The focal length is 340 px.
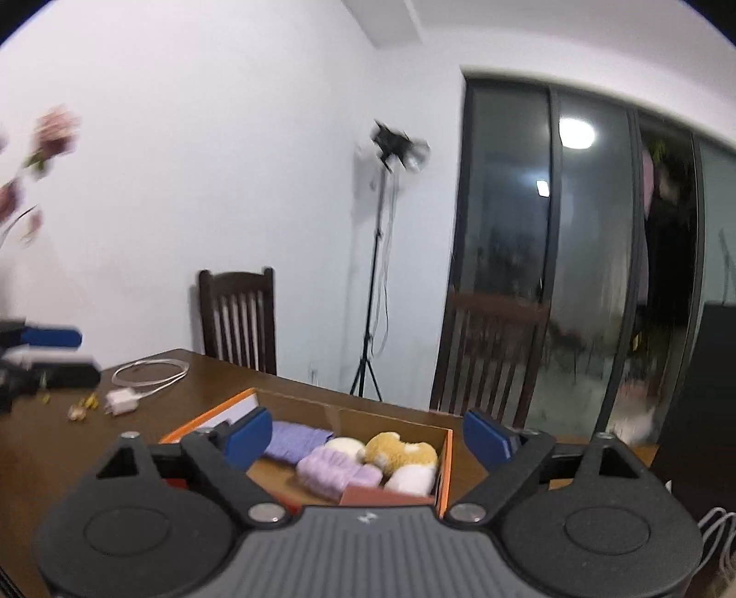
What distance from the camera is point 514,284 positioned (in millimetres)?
1891

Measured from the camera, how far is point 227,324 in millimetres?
1048

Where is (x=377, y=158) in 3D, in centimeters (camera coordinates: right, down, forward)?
(5.3, -103.2, 185.1)

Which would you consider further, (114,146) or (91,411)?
(114,146)

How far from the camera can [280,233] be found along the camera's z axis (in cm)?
132.9

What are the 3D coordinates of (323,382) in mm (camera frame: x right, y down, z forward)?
(-266, 291, 1968)

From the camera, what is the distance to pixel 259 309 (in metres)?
1.236

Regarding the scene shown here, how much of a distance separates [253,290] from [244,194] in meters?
0.349

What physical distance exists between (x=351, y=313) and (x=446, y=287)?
59.7 cm

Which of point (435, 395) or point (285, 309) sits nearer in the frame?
point (285, 309)

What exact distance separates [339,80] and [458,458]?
1.821 m

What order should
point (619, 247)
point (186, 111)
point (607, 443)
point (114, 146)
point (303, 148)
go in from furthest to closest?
point (619, 247)
point (303, 148)
point (186, 111)
point (114, 146)
point (607, 443)

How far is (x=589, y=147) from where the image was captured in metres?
1.542

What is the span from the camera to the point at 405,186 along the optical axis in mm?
1849

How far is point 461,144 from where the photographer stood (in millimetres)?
1747

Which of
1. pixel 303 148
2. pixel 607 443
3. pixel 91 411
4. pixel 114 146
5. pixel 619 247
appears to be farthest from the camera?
pixel 619 247

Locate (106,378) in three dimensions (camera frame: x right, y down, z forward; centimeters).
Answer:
(-61.1, 10.6, 61.9)

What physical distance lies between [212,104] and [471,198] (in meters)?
1.535

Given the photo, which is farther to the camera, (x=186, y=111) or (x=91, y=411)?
(x=186, y=111)

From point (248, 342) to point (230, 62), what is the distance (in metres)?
0.998

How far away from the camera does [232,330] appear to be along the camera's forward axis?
107.9cm

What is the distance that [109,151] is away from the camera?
0.551 meters

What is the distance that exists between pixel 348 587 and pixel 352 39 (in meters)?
2.227
